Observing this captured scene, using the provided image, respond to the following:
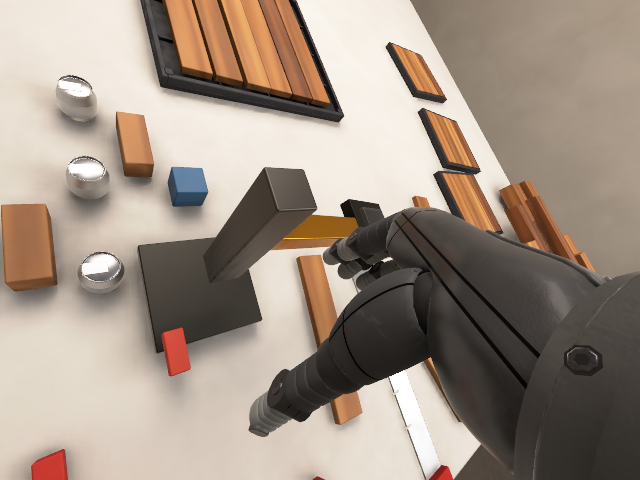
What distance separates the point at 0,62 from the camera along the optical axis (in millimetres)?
391

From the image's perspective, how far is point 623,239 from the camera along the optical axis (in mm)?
1941

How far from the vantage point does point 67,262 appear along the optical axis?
34.7cm

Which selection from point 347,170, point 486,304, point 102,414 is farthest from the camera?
point 347,170

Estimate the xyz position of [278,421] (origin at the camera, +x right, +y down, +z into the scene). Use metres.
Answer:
(-0.016, 0.069, 0.109)

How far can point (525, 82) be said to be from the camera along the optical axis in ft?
7.438

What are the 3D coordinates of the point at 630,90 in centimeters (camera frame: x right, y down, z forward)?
(201.4, -97.0, 184.5)

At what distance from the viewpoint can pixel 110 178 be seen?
411 mm

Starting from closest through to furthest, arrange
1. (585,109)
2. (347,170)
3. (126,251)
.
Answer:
(126,251) → (347,170) → (585,109)

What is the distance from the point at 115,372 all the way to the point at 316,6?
1.191 metres

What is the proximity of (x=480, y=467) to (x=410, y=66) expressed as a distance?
210.1 cm

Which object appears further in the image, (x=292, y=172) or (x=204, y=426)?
(x=204, y=426)

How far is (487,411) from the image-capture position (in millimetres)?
51

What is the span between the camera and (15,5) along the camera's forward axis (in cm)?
43.1

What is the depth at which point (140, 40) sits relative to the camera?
0.531 meters

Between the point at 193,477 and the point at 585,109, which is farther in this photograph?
the point at 585,109

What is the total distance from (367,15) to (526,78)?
1798 millimetres

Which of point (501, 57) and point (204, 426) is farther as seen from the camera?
point (501, 57)

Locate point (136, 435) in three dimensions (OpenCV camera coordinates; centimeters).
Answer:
(-20.8, 22.1, 32.2)

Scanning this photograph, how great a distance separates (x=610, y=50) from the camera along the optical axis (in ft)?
6.213

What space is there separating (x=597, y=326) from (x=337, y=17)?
1.310 meters

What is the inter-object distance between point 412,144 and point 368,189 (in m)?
0.368

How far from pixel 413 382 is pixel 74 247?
24.01 inches
